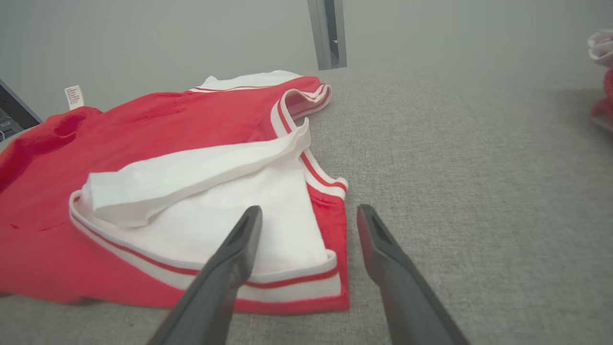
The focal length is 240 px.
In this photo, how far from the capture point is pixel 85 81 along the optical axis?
656mm

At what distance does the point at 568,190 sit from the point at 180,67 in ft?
2.47

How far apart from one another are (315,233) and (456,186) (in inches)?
3.43

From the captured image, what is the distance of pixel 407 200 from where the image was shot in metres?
0.13

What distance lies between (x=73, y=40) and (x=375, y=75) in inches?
31.50

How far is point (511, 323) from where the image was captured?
0.281 ft

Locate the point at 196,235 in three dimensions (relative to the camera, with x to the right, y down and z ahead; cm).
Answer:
(-5.4, 2.2, 11.6)

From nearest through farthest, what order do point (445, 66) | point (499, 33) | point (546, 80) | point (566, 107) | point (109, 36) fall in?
point (566, 107)
point (546, 80)
point (445, 66)
point (499, 33)
point (109, 36)

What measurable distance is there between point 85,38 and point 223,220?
80.6cm

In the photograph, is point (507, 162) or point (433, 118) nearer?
point (507, 162)

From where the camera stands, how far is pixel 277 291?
97mm

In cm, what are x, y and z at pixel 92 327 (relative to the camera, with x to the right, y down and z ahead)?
(-11.2, 7.2, 11.8)

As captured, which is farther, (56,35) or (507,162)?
(56,35)

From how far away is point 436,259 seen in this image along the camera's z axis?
0.348 feet

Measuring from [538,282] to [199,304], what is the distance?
0.13 metres

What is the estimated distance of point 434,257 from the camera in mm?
107

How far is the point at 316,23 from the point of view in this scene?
51.9 cm

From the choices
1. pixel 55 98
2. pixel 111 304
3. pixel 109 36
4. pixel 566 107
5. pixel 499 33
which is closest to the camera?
pixel 111 304

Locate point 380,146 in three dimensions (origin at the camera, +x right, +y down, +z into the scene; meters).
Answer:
(0.052, -0.031, 0.165)

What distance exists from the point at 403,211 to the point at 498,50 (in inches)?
10.84

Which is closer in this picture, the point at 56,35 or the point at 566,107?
the point at 566,107

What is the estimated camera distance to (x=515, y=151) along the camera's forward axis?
0.465 feet

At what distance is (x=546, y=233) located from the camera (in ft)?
0.34
